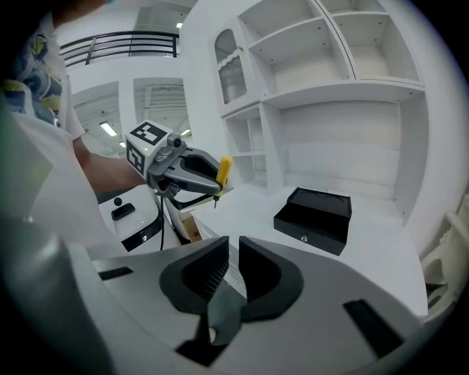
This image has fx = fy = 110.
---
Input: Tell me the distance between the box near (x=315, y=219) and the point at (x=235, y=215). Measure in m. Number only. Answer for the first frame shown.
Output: 0.338
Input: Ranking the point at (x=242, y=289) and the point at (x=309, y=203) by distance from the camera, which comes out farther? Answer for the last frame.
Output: point at (x=242, y=289)
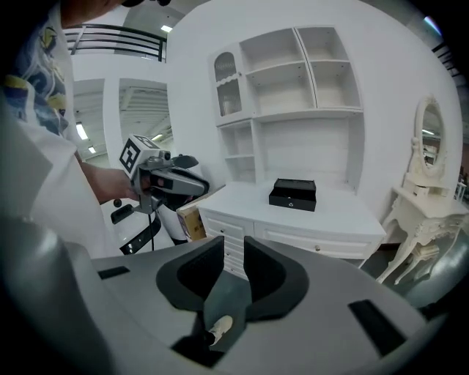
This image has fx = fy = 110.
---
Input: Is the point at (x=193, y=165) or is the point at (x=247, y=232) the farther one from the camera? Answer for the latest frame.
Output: point at (x=193, y=165)
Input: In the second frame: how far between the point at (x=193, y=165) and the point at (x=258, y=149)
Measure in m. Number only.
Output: 0.677
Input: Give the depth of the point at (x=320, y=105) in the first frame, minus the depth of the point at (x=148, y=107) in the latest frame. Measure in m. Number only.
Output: -1.451
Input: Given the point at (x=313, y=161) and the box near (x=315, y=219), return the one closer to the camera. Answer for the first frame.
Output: box near (x=315, y=219)
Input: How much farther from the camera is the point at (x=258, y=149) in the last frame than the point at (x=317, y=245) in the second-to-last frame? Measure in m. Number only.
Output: 0.521
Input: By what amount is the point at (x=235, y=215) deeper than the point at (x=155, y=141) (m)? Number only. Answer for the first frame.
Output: 0.354
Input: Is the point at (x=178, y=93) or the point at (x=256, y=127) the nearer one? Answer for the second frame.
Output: point at (x=256, y=127)
